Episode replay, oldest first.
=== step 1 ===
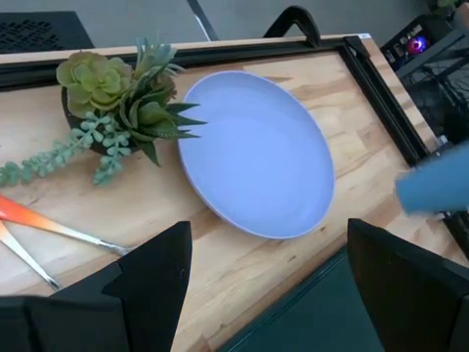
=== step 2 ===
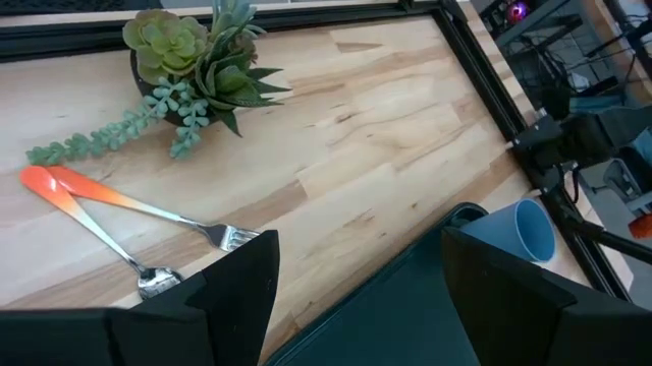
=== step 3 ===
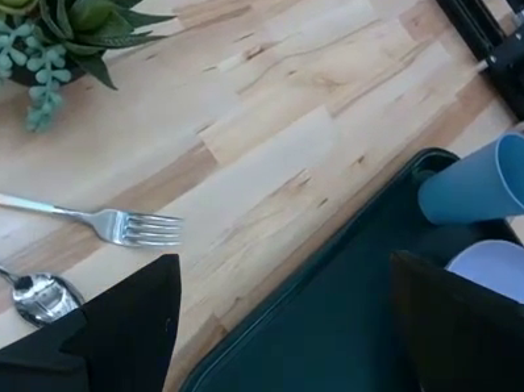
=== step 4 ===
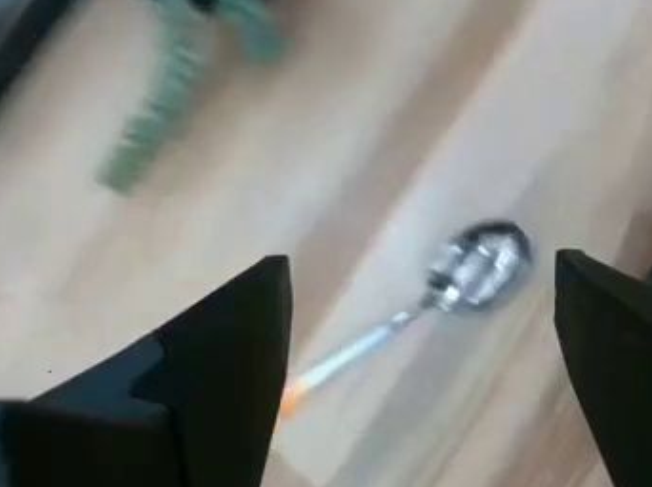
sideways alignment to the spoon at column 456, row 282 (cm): right 3
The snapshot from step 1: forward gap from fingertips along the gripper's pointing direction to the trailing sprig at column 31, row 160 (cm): 19
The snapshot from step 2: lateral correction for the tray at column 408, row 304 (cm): right 9
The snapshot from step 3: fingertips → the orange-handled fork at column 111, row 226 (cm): 24
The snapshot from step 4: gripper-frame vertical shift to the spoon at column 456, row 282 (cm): down 9
